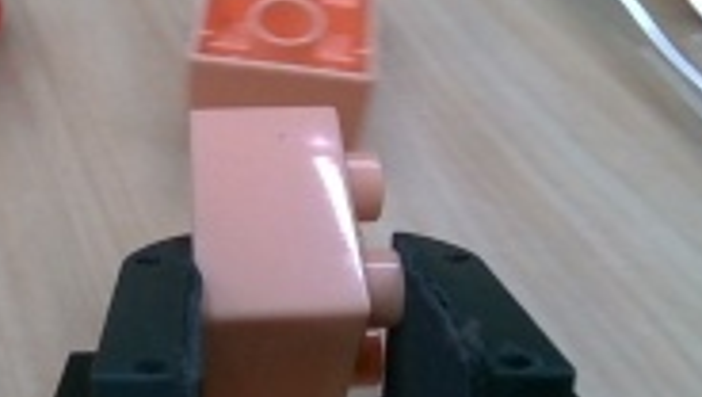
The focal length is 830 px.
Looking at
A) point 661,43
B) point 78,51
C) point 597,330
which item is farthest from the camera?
point 661,43

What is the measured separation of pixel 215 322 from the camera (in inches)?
3.26

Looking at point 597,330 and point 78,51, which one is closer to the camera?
point 597,330

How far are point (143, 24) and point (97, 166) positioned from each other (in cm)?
4.0

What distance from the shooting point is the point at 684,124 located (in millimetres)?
181

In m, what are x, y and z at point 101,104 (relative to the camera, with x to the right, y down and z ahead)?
(-0.050, -0.019, 0.161)

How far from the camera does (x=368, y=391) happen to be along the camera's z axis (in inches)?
4.90

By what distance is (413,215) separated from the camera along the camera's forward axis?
15.6 cm

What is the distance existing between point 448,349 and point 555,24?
132 millimetres

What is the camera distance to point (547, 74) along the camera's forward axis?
0.606ft

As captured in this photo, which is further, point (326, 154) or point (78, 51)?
point (78, 51)

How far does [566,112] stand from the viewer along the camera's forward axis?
0.178 meters

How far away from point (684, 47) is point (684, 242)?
2.12 inches

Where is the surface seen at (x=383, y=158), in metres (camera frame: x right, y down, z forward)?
(0.006, -0.008, 0.164)

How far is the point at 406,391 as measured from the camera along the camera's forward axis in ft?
0.298

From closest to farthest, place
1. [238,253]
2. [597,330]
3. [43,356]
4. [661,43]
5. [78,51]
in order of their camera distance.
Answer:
[238,253] → [43,356] → [597,330] → [78,51] → [661,43]

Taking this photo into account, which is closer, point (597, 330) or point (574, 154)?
point (597, 330)

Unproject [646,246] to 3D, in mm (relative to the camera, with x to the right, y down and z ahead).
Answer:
(53, 9, 160)

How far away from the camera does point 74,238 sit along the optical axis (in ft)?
0.464

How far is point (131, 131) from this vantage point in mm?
158

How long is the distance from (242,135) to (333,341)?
2.5 centimetres

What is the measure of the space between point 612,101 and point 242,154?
113 mm

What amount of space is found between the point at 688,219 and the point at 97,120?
0.114 meters
